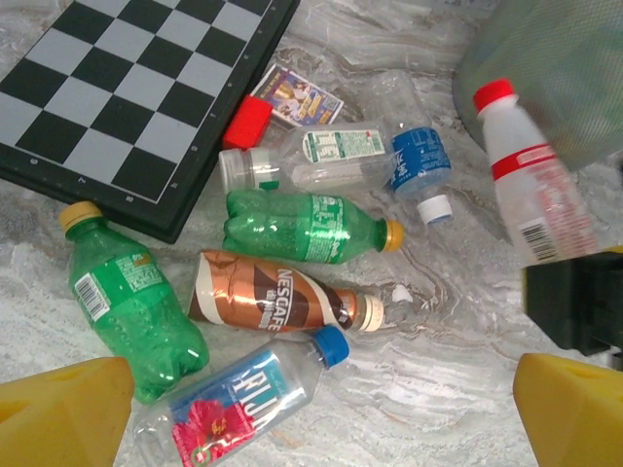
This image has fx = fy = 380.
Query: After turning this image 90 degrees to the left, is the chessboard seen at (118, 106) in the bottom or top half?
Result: bottom
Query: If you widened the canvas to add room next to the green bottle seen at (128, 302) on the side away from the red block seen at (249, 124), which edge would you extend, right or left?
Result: left
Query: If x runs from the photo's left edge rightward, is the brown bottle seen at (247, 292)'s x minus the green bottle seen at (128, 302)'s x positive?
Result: yes
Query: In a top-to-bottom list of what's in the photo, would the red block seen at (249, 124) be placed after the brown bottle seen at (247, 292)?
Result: no
